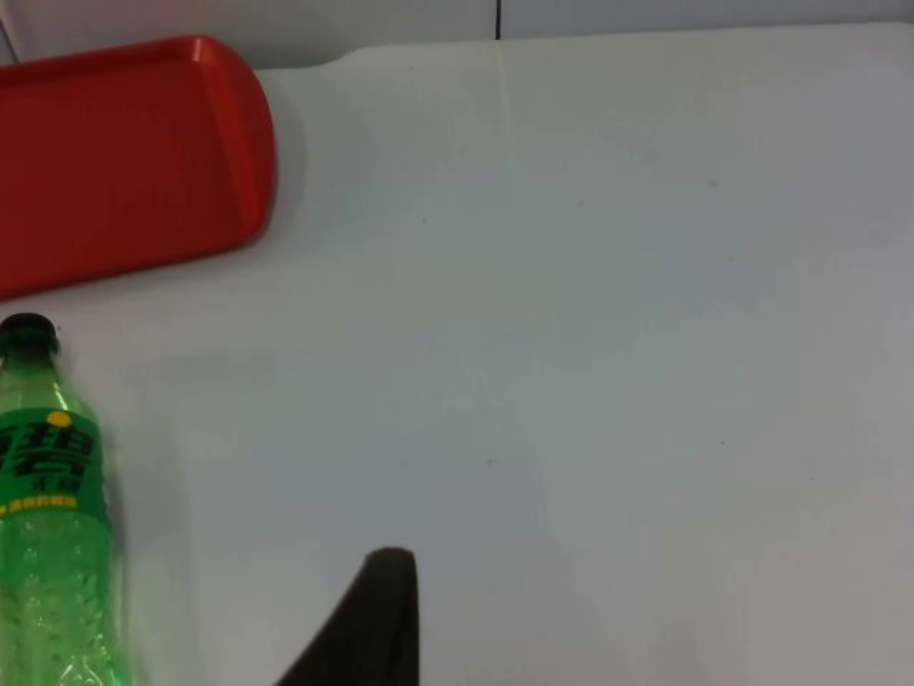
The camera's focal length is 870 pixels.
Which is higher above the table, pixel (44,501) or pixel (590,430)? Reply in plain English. The one that's higher is pixel (44,501).
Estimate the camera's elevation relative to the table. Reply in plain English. The lens's height over the table is 39.2 centimeters.
